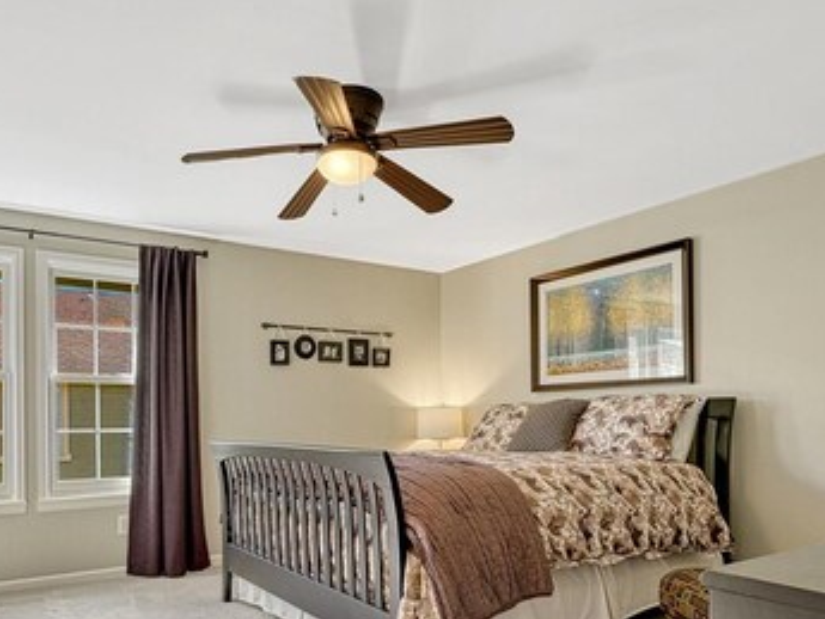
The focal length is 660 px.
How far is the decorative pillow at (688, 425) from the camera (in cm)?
357.3
